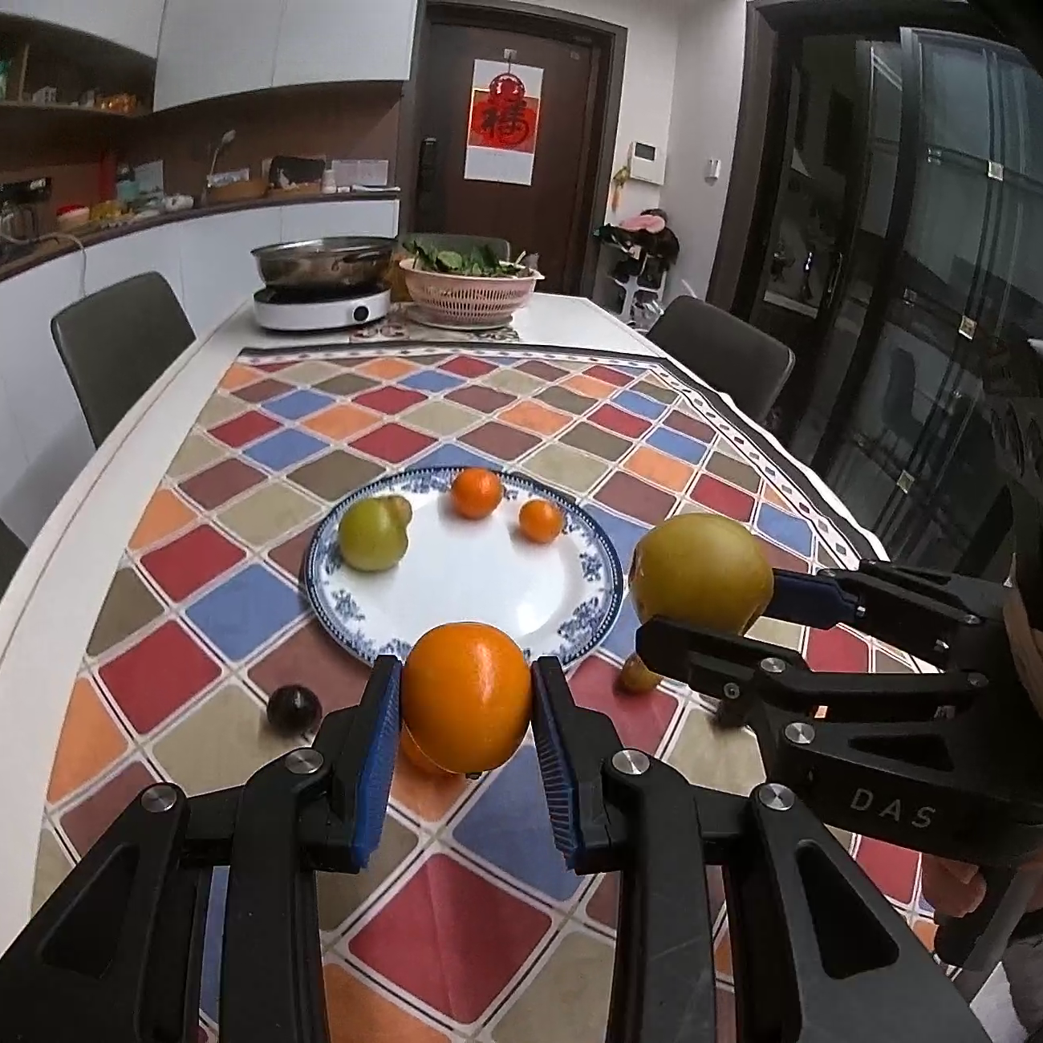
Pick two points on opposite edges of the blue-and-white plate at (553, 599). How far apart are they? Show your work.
Physical size ≈ 21.9 cm
Opposite edges: (304, 564), (618, 566)
Size in pixels = √((618 - 304)² + (566 - 564)²) = 314 px
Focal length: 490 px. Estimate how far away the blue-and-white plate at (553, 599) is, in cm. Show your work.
Depth = focal length × physical size / size in pixels = 490 × 21.9 / 314 = 34.2 cm
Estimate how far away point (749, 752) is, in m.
0.243
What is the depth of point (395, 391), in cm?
57.2
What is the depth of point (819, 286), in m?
1.948
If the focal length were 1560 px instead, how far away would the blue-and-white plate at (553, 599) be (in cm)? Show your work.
Depth = focal length × physical size / size in pixels = 1560 × 21.9 / 314 = 108.8 cm
